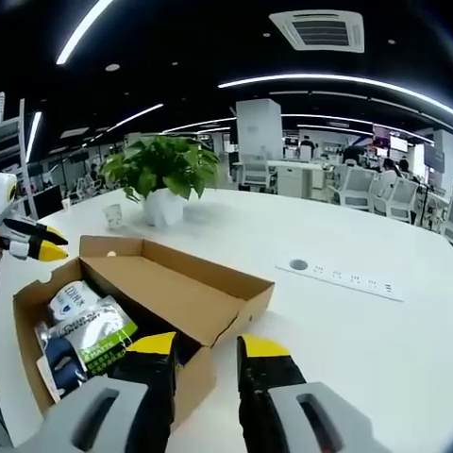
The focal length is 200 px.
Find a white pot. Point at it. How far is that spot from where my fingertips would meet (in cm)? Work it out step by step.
Where the fingertips would meet: at (223, 323), depth ≈ 12.8 cm
White pot: at (163, 207), depth ≈ 61.9 cm
Ahead = object depth - fingertip depth = 61.9 - 12.8 = 49.1 cm
Right of the fingertips ≈ -14.9 cm
Down from the fingertips ≈ -16.9 cm
Total distance = √(ahead² + right² + down²) = √(49.1² + (-14.9)² + (-16.9)²) = 54.0 cm
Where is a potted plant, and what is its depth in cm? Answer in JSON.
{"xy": [161, 170], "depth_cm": 54.3}
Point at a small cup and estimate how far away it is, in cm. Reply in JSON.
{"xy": [113, 212], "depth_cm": 66.1}
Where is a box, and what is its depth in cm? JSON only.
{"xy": [170, 290], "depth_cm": 27.2}
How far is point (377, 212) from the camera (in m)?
1.758
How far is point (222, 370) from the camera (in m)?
0.204
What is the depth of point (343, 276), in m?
0.328
